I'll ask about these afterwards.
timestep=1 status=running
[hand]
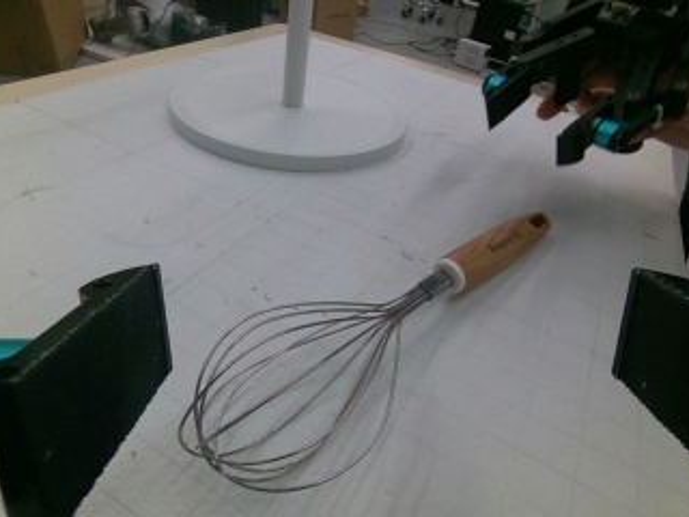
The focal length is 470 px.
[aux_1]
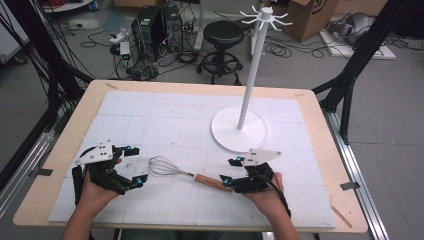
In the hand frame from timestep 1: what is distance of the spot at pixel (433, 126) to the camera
Estimated at 460 mm.
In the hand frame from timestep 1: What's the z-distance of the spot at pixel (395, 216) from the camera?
Close to 319 mm.
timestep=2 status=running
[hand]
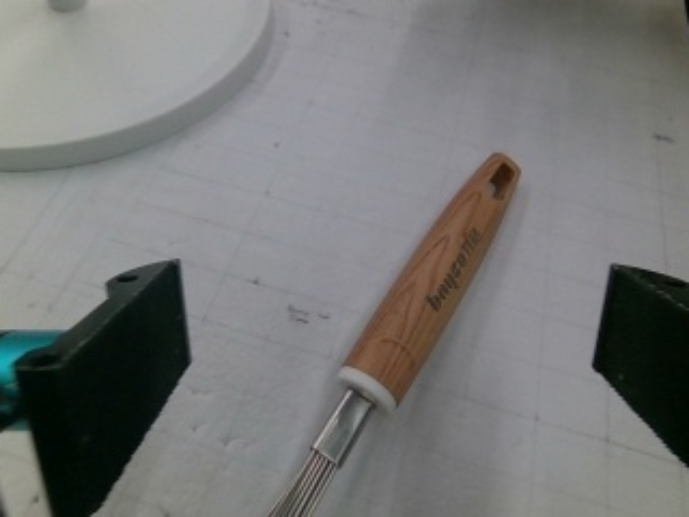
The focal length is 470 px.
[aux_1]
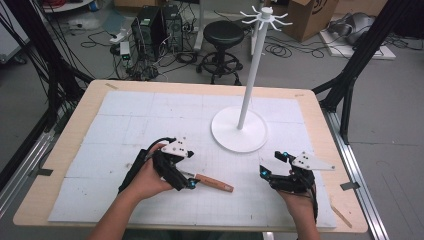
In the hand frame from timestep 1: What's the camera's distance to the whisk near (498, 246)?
270 mm, roughly.
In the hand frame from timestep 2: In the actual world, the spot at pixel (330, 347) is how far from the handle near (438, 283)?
About 44 mm.
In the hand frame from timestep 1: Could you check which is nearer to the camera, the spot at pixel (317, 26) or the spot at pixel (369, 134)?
the spot at pixel (369, 134)
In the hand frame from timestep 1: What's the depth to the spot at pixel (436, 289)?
I'd say 245 mm.
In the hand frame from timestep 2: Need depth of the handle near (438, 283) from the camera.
About 155 mm.
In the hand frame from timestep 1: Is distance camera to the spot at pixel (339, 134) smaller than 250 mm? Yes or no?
no
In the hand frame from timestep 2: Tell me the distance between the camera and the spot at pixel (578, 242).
It's 193 mm away.
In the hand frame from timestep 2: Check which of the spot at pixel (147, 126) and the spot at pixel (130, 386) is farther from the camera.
The spot at pixel (147, 126), it's more distant.
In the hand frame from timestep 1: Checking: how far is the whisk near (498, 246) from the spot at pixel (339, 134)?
Around 175 mm, point to point.
